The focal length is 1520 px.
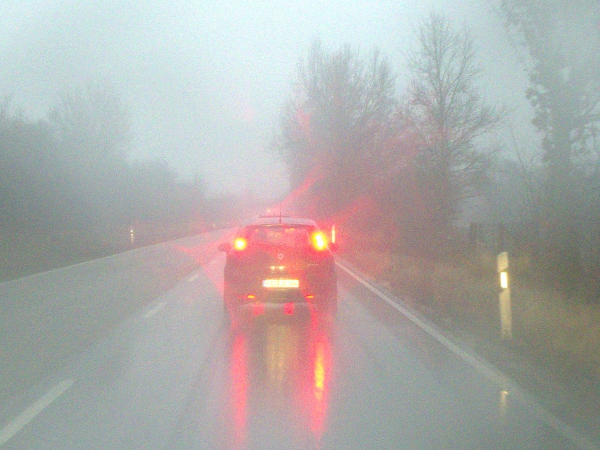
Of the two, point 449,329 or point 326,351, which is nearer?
point 449,329

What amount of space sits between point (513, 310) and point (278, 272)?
4.04 metres

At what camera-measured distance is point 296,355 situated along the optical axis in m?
21.2

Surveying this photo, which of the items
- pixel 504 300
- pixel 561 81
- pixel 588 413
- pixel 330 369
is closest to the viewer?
pixel 588 413

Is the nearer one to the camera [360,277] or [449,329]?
[449,329]

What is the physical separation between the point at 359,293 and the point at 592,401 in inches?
383

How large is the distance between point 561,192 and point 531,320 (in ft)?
36.2

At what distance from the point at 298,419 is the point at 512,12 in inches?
500

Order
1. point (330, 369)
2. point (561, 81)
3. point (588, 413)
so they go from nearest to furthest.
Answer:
point (588, 413) → point (330, 369) → point (561, 81)

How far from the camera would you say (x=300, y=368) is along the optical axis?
69.2 ft

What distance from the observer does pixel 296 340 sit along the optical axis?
69.4 feet

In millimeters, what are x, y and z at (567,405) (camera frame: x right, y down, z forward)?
(2142, 1441, 12187)

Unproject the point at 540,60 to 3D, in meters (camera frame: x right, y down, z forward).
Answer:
(4.50, -3.06, 28.51)

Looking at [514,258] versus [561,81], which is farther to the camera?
[561,81]

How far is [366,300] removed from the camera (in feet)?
69.9

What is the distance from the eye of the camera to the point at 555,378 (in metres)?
14.9

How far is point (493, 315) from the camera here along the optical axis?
60.6 feet

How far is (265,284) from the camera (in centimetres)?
2118

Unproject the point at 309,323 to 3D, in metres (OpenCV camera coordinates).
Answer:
(0.14, 1.36, 21.14)

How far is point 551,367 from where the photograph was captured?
51.9 feet

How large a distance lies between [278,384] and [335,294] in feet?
4.83

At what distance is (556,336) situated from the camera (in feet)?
60.4

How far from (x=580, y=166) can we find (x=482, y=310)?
10.8 meters
